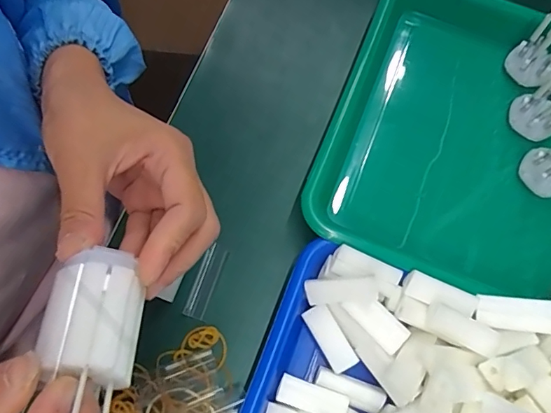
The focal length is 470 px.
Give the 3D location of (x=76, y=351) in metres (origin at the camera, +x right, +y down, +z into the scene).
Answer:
(-0.079, 0.057, 0.183)

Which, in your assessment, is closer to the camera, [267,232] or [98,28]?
[98,28]

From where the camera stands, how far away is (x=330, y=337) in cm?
31.4

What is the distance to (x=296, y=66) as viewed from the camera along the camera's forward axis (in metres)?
0.41

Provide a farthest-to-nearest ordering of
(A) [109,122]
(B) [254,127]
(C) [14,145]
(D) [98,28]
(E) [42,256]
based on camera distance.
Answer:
(B) [254,127] → (E) [42,256] → (D) [98,28] → (C) [14,145] → (A) [109,122]

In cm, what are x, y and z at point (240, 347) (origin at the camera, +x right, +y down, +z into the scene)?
(-2.5, 9.9, 32.6)

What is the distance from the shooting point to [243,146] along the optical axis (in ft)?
1.27

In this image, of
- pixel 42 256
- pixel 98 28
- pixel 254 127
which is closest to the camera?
pixel 98 28

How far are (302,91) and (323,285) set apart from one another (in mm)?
180

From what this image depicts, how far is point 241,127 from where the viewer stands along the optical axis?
0.39m

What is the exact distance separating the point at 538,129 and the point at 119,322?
345 millimetres

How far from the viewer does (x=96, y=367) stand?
7.20 inches

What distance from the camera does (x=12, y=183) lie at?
0.28 m

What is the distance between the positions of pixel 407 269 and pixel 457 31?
226 mm

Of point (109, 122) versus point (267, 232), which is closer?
point (109, 122)

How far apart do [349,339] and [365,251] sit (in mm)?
59

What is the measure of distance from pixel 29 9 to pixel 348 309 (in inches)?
11.63

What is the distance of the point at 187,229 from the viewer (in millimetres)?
222

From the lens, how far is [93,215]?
22.2cm

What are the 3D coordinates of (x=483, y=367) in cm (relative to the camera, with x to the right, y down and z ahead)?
(12.7, 9.8, 29.0)

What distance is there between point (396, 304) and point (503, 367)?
71 millimetres

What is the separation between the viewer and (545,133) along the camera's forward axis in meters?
0.38

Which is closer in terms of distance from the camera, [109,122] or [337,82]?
[109,122]
